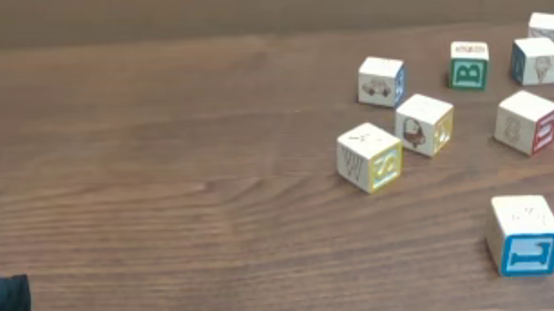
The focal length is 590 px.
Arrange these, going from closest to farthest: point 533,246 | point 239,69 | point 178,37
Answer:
point 533,246, point 239,69, point 178,37

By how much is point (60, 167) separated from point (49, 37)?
300mm

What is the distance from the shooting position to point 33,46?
693 mm

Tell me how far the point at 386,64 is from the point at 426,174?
112mm

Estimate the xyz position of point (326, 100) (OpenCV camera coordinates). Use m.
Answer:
(0.042, -0.047, 0.493)

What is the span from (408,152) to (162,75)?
0.256m

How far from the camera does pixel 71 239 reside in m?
0.375

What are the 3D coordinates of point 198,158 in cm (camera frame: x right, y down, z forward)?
(-5.7, 0.1, 43.7)

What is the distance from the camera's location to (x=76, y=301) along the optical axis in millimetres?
333

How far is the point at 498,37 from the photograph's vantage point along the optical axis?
57.0 cm

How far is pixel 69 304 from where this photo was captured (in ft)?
1.087

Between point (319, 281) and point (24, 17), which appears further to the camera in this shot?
point (24, 17)

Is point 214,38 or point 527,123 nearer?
point 527,123

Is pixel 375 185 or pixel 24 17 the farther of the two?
pixel 24 17

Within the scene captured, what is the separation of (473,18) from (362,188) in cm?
31.9

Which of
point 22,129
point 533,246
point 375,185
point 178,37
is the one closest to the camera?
point 533,246

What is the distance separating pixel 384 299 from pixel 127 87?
328 mm

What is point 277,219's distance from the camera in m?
0.374

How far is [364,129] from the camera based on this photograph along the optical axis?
39.5 centimetres

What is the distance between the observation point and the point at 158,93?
526mm

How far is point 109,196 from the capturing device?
1.340ft

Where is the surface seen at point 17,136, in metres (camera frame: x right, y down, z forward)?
(-0.211, -0.016, 0.486)

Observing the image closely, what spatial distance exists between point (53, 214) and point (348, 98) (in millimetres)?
244
